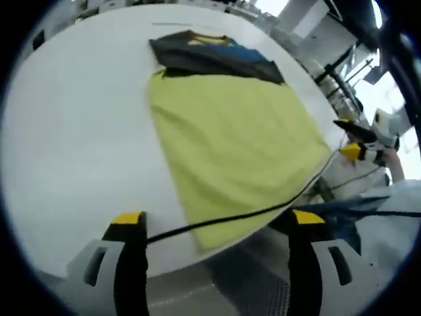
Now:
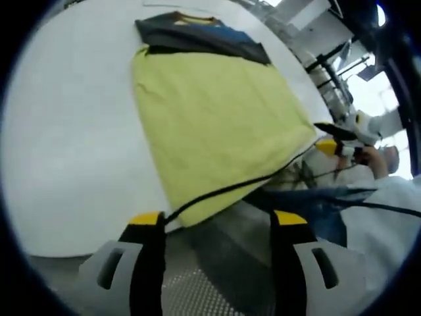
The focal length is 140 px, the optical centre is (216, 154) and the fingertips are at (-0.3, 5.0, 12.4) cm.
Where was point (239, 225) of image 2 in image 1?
[262, 253]
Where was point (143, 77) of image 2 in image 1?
[160, 100]
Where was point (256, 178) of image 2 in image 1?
[277, 203]
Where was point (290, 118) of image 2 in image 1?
[306, 138]
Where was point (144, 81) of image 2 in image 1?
[162, 104]
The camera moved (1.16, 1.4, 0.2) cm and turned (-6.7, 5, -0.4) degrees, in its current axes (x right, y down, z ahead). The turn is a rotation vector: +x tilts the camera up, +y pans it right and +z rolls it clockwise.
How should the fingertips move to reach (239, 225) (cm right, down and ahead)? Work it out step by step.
In image 1: (262, 253)
Lens distortion: too large to triangulate
Depth ~ 15.2 cm
Right of the camera ~ 2.7 cm
Down from the camera ~ 8.6 cm
Offset = (right, down, depth) - fingertips = (2.7, 8.6, 15.2) - (-0.3, 5.0, 12.4) = (3.0, 3.6, 2.8) cm
Between the fingers? no
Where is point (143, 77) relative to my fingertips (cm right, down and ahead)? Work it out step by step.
In image 1: (160, 100)
Lens distortion: too large to triangulate
Depth ~ 14.4 cm
Right of the camera ~ -9.6 cm
Down from the camera ~ -10.0 cm
Offset = (right, down, depth) - fingertips = (-9.6, -10.0, 14.4) - (-0.3, 5.0, 12.4) = (-9.3, -15.0, 2.0) cm
Between the fingers? no
